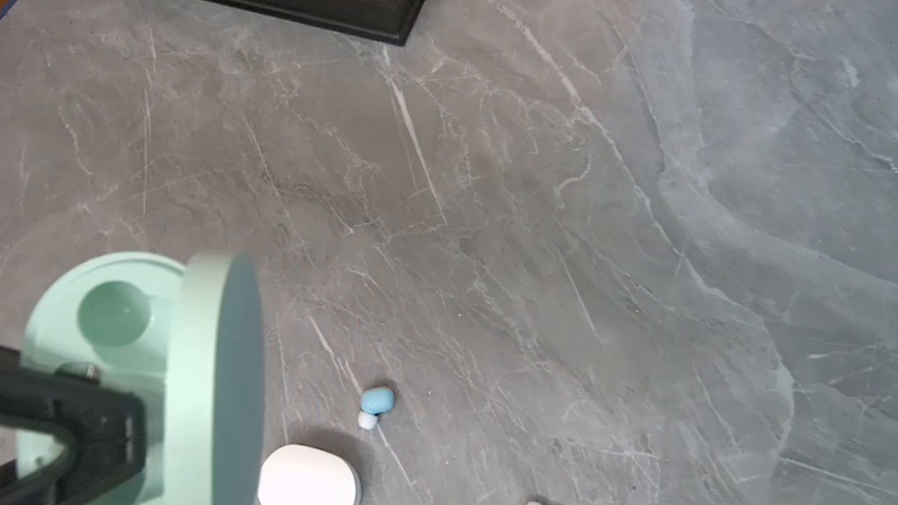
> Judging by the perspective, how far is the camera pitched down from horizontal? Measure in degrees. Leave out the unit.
65
